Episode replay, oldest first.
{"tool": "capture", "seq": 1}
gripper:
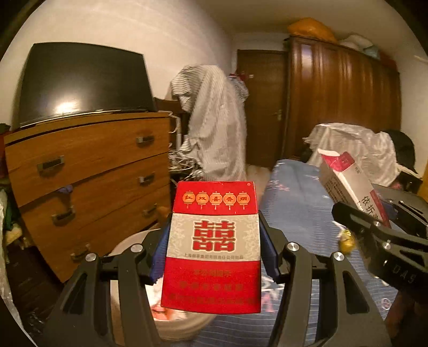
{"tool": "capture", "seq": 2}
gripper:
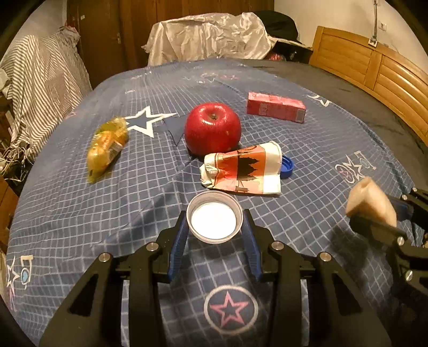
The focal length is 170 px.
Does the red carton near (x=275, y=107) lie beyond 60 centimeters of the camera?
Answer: no
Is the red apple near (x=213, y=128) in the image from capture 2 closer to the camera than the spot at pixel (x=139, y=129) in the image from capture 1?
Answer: yes
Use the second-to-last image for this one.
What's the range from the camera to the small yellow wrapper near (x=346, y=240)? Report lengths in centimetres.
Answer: 32.7
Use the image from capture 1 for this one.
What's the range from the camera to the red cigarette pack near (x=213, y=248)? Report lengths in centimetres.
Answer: 8.0
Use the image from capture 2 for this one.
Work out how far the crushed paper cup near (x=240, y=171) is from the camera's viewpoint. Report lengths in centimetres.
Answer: 16.8
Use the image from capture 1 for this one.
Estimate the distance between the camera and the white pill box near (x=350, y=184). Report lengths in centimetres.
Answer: 11.5
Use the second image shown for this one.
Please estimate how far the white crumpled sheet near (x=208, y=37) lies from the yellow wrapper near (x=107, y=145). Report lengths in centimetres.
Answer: 135.5
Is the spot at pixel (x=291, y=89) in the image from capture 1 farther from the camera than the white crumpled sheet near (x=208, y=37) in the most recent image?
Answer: yes
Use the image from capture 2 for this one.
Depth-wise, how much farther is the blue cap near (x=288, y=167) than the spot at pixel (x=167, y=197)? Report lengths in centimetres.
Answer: 2.8
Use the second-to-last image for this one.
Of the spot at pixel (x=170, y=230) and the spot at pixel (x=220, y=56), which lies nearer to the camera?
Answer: spot at pixel (x=170, y=230)
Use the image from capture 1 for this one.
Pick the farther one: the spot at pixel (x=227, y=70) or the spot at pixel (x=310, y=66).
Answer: spot at pixel (x=227, y=70)
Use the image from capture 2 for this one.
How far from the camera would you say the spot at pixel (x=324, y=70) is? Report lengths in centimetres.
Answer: 99.9
